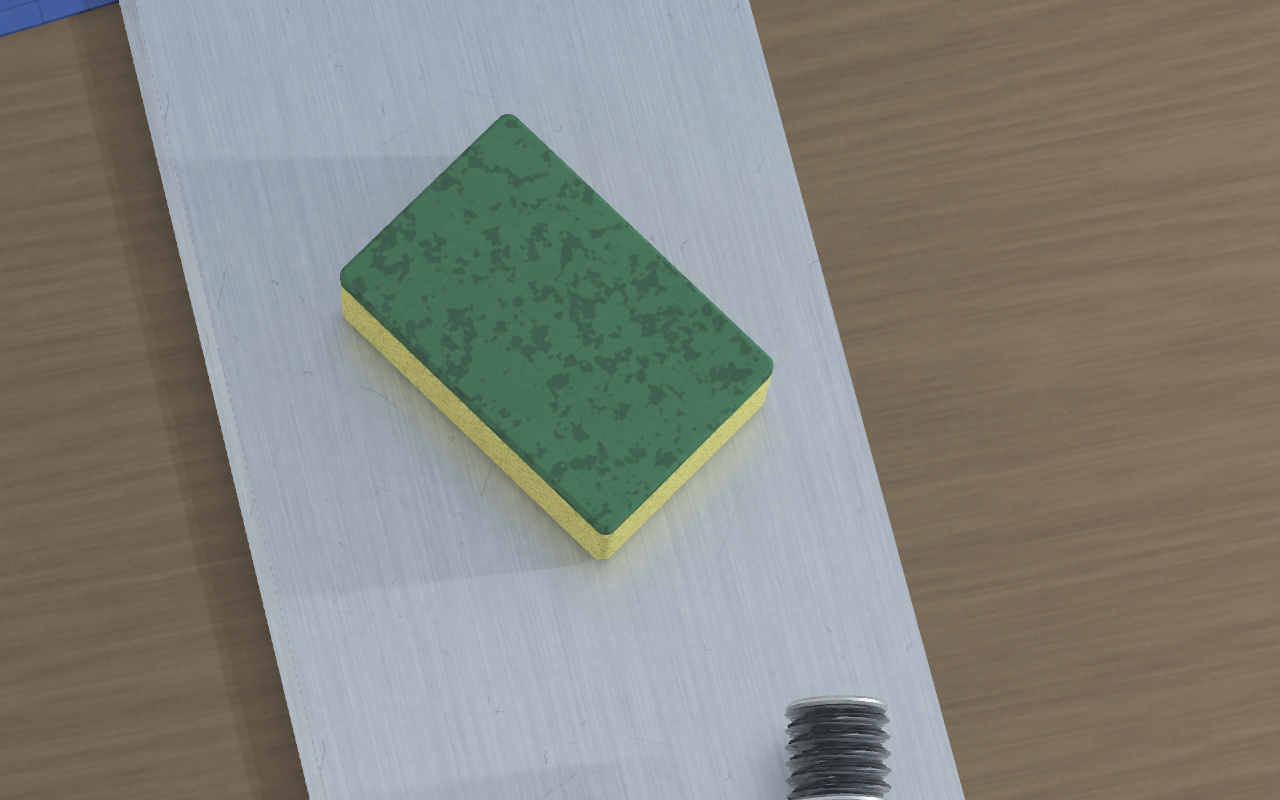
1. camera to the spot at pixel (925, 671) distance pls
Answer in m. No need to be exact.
1.2 m.
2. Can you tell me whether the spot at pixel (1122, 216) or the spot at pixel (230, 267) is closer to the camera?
The spot at pixel (230, 267).
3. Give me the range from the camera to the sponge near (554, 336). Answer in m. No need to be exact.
1.2 m.
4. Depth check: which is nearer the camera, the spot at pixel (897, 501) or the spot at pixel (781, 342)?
The spot at pixel (781, 342).
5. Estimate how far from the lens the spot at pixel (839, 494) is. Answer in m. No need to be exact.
1.2 m.
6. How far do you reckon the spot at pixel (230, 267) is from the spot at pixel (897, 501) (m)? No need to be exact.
0.3 m.
